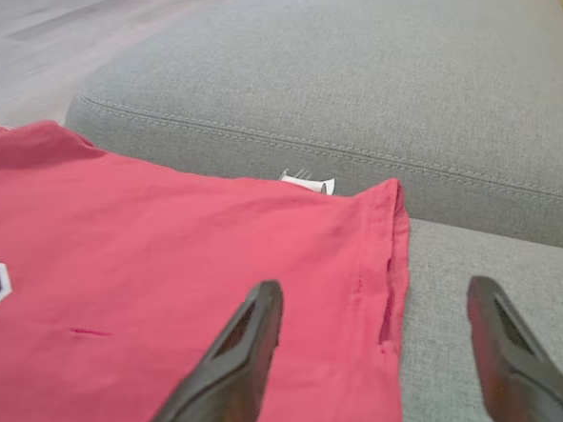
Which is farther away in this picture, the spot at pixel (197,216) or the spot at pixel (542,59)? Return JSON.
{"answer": "spot at pixel (542,59)"}
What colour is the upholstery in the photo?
Grey
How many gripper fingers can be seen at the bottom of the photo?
There are two gripper fingers.
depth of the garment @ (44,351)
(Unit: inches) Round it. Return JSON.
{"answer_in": 6}
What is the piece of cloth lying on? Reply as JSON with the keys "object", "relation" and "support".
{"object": "cloth", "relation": "on", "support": "upholstered seat"}
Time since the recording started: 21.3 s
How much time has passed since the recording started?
21.3 seconds have passed since the recording started.
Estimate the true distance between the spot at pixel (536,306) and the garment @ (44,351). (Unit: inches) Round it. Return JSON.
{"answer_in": 7}
